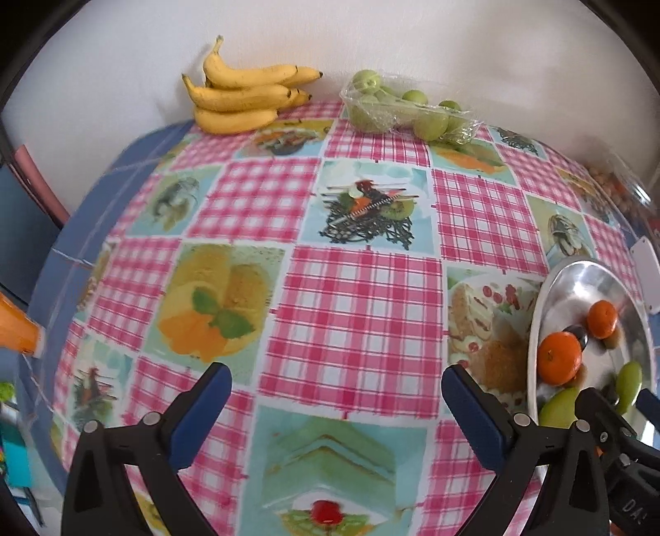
Query: what is distance of the tray @ x=549, y=297 to the camera
[centimeters] Leave out the unit.
Result: 14.8
Query: hey which is further back, the surface at x=456, y=270 or the surface at x=394, y=496
Result: surface at x=456, y=270
Query: Camera-wise, the surface at x=403, y=180 or the surface at x=239, y=342, which is closer?
Result: surface at x=239, y=342
Query: Tell me if the surface at x=205, y=313 is nearer to the camera than 10 cm. Answer yes or no.
Result: no
Query: Determine the distance from the surface at x=456, y=270 to the tray @ x=549, y=297. [centimeters] Leave out the unit.
Result: 8.5
Query: How far does the camera sit from the surface at x=400, y=332 (centimeters)? Leave out the unit.
Result: 17.3
Query: what depth is the surface at x=470, y=234 at
[centimeters] Leave out the unit.
Result: 20.7
Query: What's the distance between the surface at x=239, y=342 and the surface at x=394, y=496 (centimeters)? Leave out the unit.
Result: 15.4
